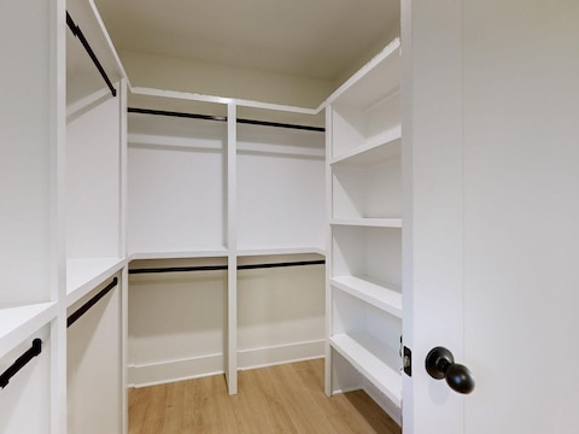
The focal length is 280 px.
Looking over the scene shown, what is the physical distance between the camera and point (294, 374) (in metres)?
2.12

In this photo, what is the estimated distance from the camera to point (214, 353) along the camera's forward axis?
2.11m

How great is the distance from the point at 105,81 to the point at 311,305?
2.05 meters

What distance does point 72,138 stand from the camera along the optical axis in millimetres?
1272

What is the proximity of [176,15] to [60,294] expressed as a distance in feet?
5.46

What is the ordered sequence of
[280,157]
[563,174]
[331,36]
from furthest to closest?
[280,157] → [331,36] → [563,174]

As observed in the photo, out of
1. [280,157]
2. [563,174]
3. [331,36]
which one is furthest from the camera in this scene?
[280,157]

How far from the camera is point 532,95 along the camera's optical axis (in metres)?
0.54

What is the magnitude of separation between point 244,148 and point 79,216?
1.21 m

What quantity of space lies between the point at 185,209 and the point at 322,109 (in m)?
1.21

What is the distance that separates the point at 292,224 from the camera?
231 cm

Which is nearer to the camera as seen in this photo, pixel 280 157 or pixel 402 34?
pixel 402 34

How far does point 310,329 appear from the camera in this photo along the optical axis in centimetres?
238

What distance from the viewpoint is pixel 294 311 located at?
7.67 feet

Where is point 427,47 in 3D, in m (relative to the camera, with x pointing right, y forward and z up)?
(0.25, 0.52, 0.31)

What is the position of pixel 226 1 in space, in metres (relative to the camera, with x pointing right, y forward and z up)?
(-0.35, 1.52, 1.17)

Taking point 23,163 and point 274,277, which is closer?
point 23,163

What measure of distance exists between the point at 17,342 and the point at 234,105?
1.66 m

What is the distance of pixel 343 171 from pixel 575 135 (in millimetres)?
1347

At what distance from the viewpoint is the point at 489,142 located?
539 mm

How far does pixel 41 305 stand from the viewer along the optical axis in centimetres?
58

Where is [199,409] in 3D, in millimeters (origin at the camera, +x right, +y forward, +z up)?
(-558, 1709, -1182)

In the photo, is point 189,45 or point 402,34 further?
point 189,45
